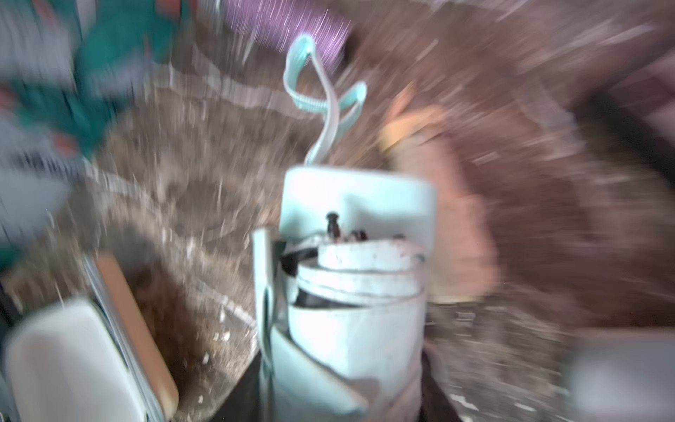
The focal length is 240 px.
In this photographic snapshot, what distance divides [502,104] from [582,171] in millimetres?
93

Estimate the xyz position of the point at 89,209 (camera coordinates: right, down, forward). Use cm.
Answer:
(-36.0, -1.1, 34.7)

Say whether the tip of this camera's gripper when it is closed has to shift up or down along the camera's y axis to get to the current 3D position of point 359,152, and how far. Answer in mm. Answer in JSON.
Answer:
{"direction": "up", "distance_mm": 120}

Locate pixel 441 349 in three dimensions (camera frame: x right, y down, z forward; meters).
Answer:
(0.098, 0.114, 0.218)

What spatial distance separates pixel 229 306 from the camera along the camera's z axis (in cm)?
26.9

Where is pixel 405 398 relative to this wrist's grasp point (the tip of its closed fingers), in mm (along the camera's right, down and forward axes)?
(18, -6, -32)

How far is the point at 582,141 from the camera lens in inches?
8.92

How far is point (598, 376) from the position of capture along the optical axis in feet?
0.624

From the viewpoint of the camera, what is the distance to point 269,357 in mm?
67

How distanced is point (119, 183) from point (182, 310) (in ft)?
0.696

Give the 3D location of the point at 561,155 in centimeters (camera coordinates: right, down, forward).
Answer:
(22.0, -5.6, 22.8)

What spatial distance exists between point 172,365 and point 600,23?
57.6 cm

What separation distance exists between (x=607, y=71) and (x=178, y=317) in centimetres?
52.0

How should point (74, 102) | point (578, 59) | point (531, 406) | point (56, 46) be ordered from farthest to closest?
1. point (74, 102)
2. point (56, 46)
3. point (578, 59)
4. point (531, 406)

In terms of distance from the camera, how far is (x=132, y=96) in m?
0.383

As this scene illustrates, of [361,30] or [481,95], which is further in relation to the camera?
[361,30]

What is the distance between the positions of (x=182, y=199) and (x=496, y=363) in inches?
15.23

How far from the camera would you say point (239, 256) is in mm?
279

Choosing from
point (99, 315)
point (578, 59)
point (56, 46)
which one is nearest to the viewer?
point (578, 59)

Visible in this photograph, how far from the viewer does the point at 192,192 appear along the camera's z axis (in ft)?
1.029

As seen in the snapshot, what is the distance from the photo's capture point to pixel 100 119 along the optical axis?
0.369 m

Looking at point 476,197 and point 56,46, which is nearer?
point 476,197

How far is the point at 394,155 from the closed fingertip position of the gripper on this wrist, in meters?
0.186

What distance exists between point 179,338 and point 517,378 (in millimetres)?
342

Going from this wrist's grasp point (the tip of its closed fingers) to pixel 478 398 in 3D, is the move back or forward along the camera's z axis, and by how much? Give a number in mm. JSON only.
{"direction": "forward", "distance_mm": 109}

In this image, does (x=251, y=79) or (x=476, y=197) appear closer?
(x=476, y=197)

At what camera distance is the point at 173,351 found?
0.270 meters
